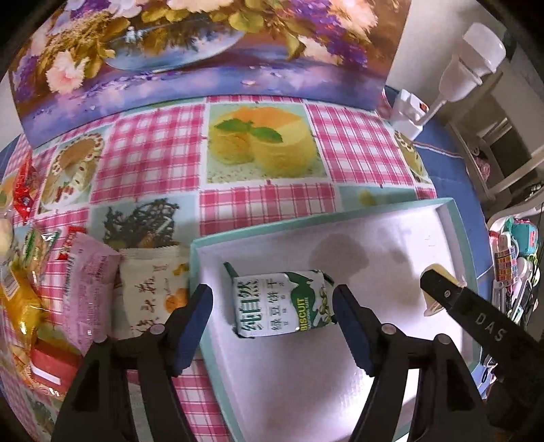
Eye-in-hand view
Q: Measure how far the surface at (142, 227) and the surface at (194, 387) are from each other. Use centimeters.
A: Roughly 13.8 cm.
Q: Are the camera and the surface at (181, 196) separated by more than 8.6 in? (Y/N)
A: N
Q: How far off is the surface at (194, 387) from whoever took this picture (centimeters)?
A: 12.2 cm or so.
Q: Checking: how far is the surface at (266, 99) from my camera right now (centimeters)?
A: Depth: 21.8 cm.
